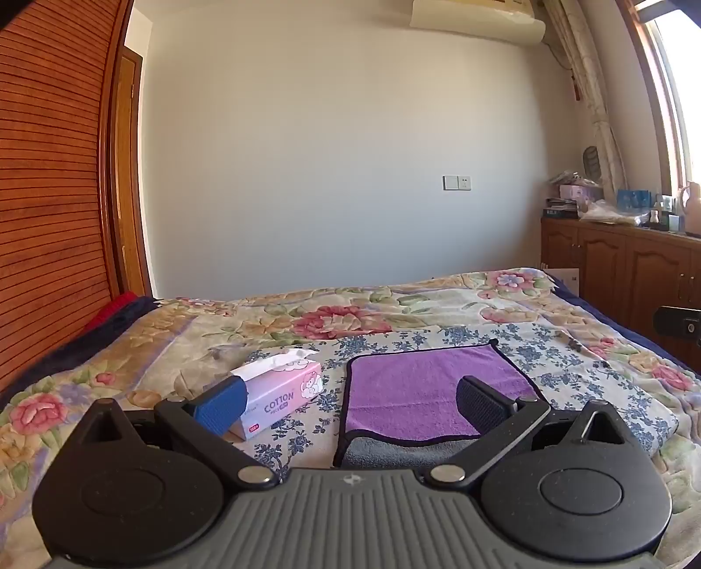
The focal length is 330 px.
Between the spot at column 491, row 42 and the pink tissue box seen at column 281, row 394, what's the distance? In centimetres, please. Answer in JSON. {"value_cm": 234}
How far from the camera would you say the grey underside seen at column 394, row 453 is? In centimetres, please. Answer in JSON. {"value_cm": 32}
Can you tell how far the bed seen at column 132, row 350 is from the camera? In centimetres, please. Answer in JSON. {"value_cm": 64}
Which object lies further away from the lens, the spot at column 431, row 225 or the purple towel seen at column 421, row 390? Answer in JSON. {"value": "spot at column 431, row 225"}
